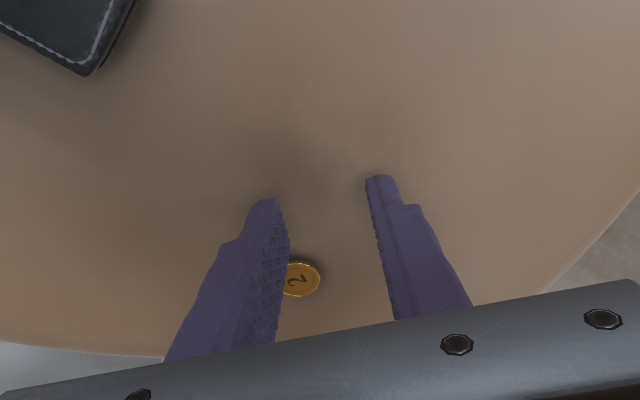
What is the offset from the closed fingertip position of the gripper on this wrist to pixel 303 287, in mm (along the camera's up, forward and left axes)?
(-40, 47, 11)

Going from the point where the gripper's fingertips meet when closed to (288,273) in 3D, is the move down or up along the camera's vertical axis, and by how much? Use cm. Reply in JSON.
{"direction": "down", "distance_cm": 3.2}

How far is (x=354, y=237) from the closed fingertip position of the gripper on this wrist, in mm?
41

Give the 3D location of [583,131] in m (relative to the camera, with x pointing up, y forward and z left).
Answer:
(0.029, 0.189, -0.112)

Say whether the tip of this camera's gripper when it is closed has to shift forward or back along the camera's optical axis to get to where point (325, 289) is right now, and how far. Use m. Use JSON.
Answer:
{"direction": "forward", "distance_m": 0.055}

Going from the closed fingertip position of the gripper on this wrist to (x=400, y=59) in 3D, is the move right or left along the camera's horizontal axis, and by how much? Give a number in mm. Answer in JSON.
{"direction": "right", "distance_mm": 29}

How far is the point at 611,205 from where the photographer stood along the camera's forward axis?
21.2cm

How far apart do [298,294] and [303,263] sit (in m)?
0.022

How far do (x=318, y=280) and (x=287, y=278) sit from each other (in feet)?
0.053

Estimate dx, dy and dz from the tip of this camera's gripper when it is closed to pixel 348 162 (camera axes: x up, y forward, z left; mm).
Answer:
(22, 13, -10)

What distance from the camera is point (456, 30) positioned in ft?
0.551

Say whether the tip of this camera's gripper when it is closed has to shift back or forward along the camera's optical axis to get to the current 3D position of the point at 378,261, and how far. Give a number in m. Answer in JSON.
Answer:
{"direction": "forward", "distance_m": 0.044}

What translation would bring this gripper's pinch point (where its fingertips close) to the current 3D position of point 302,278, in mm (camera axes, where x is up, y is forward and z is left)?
(-35, 43, 12)

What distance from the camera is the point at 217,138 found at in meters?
0.190

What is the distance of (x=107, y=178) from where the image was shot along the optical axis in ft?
0.650

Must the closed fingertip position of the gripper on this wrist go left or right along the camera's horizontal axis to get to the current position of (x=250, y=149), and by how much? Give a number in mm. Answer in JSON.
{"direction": "left", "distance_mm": 33}

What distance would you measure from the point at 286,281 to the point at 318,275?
0.055 ft

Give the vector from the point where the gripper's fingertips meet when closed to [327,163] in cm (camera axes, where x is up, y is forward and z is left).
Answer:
(2.2, 1.3, -0.1)

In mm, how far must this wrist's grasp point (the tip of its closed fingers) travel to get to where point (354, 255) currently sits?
50

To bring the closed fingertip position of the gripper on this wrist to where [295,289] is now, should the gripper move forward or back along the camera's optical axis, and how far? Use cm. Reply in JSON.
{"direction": "forward", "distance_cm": 4.8}
